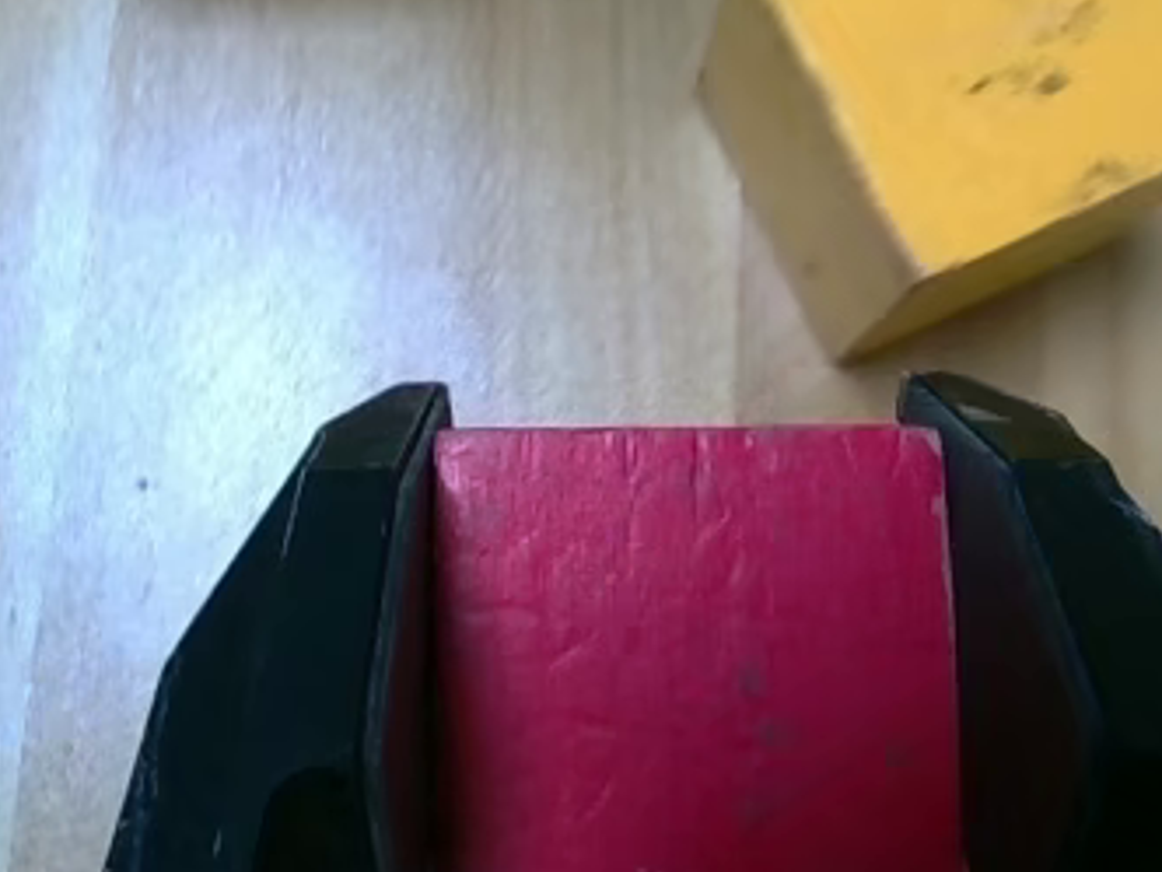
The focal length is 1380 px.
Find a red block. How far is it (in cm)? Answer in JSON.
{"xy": [698, 670], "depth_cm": 10.2}
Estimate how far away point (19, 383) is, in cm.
16.4
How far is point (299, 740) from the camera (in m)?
0.08
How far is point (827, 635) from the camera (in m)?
0.10
